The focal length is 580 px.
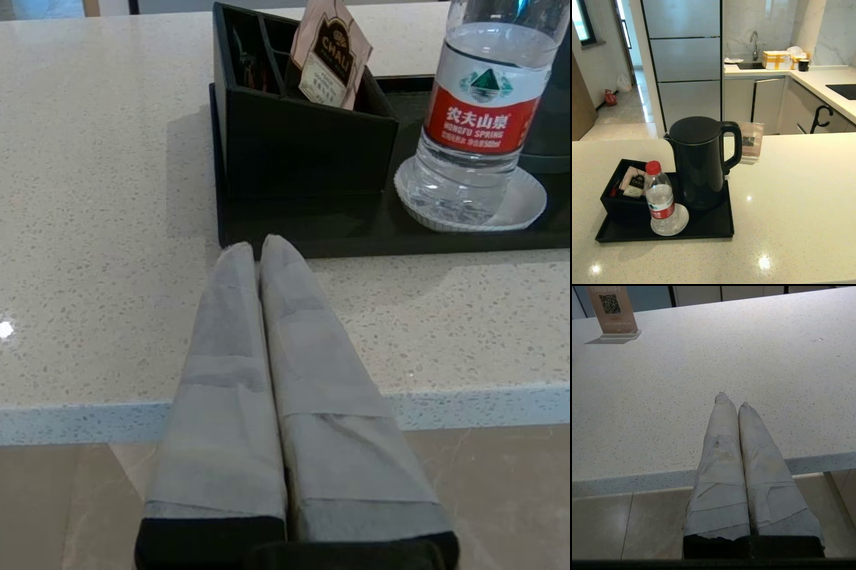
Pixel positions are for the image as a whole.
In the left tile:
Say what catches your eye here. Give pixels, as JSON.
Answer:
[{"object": "upright water bottle", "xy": [480, 100]}]

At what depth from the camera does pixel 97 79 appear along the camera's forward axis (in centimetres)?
58.2

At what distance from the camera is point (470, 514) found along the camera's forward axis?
3.820ft

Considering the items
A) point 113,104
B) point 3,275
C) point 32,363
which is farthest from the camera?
point 113,104

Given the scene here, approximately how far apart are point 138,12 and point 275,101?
1572 millimetres

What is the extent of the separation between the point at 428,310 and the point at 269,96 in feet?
0.544

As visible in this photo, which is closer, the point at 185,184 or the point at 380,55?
the point at 185,184

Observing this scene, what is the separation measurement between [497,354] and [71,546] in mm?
1011

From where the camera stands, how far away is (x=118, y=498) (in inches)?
45.08

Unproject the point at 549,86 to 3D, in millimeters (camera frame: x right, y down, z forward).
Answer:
(183, -139, 435)

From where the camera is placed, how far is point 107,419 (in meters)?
0.303

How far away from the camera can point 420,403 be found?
321mm

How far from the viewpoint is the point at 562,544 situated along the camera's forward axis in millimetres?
1137

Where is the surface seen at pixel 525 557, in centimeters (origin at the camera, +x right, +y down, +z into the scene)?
(43.4, 49.9, 111.3)

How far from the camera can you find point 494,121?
361 millimetres

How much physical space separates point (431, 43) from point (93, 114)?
14.78 inches

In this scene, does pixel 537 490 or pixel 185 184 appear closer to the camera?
pixel 185 184

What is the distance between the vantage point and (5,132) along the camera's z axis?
49.5 centimetres
